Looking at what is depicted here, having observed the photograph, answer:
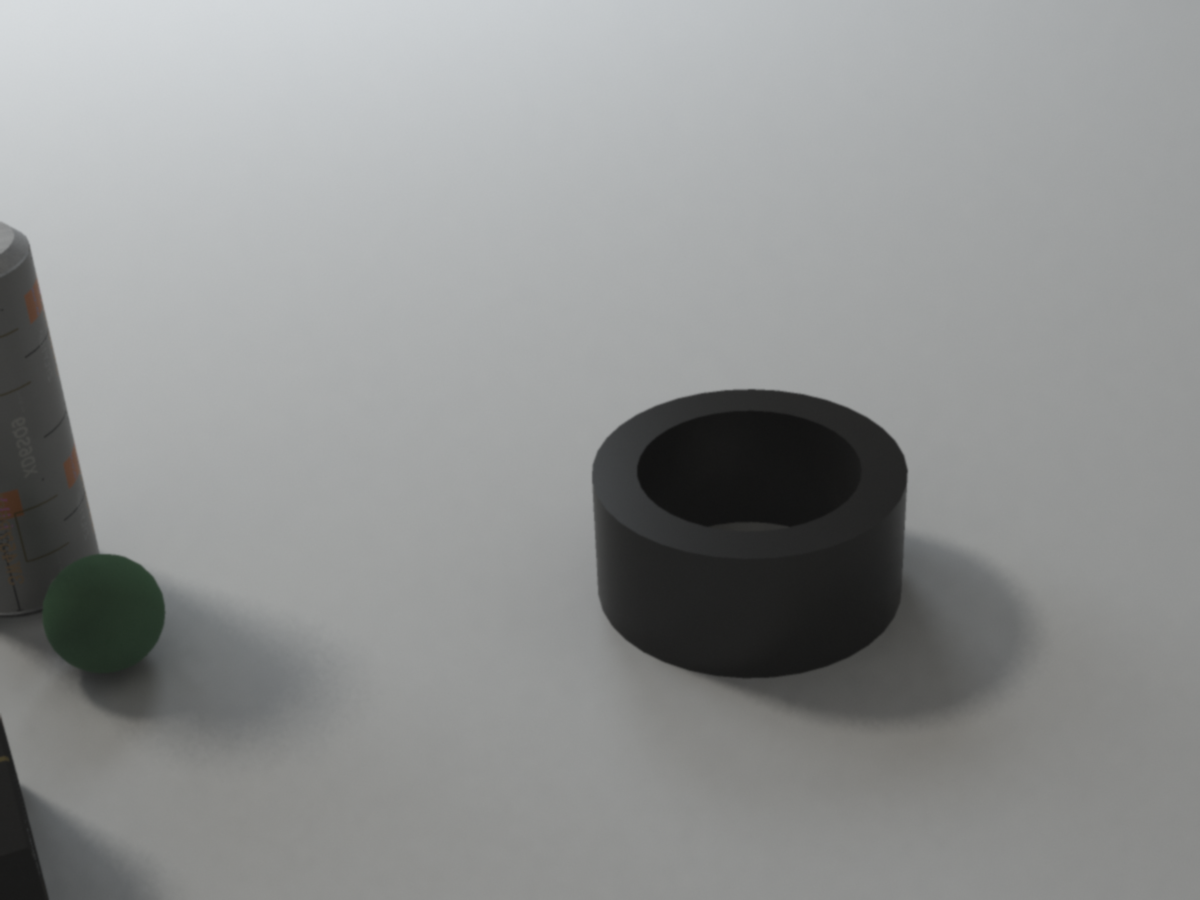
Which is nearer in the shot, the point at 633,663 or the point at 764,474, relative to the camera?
the point at 633,663

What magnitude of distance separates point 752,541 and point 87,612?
0.710 ft

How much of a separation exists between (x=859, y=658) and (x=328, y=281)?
365 millimetres

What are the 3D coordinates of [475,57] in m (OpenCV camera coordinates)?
(-0.075, -0.238, 1.121)

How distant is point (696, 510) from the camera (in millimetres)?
677

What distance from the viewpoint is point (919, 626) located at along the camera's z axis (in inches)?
24.67

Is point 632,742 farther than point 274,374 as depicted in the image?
No

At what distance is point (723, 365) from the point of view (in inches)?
30.92

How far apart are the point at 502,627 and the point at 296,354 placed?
0.23m

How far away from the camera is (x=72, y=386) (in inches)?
31.27

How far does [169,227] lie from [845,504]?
45.8 cm

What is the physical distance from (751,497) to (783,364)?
0.12 meters

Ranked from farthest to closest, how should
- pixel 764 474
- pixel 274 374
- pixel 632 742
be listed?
pixel 274 374 → pixel 764 474 → pixel 632 742

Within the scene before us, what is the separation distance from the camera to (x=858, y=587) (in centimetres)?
60.2

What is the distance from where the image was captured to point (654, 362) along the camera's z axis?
2.592ft

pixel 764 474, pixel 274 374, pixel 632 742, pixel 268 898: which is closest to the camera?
pixel 268 898

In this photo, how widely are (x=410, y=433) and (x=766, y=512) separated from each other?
6.17 inches

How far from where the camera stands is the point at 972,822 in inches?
21.49

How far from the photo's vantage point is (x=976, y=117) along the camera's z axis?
39.62 inches

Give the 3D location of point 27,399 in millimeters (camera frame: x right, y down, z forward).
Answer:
(-190, -17, 614)

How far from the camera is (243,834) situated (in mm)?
555

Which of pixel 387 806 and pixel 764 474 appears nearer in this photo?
pixel 387 806

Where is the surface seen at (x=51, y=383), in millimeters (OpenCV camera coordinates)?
(-185, -22, 625)
